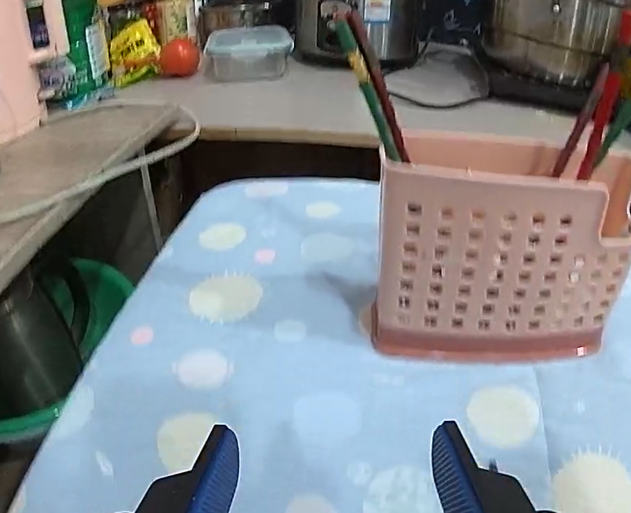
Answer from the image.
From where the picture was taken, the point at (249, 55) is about 75.6 cm away.
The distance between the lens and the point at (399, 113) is 65.8 cm.
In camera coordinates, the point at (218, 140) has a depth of 69.1 cm.
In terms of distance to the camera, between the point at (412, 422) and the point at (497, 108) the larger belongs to the point at (497, 108).
